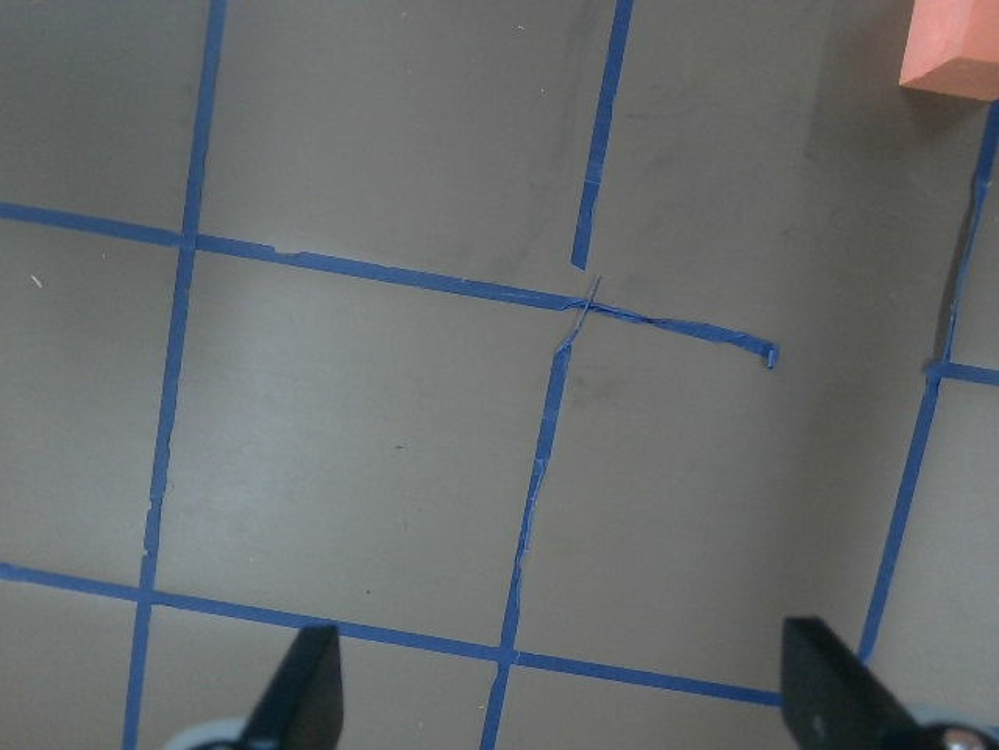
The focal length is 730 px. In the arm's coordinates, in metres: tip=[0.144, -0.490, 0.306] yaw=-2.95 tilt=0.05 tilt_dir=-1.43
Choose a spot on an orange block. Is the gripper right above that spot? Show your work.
Orange block: pixel (952, 50)
Where the gripper would land: (525, 439)
Error right in the image ≈ 0.232 m
Error up in the image ≈ 0.215 m
Image right, in the arm's axes = (cos(yaw), sin(yaw)) = (cos(-2.95), sin(-2.95)) = (-0.982, -0.190)
Image up, in the arm's axes = (-sin(yaw), cos(yaw)) = (0.190, -0.982)
Move = error right × image right + error up × image up = 0.232 × (-0.982, -0.190) + 0.215 × (0.190, -0.982) = (-0.187, -0.255) m
Target = tip + move = (0.144, -0.490) + (-0.187, -0.255) = (-0.043, -0.745) m
Length of the move = √((-0.187)² + (-0.255)²) = 0.316 m
Lined up (within 0.02 m)? 0.316 ≥ 0.02, so no
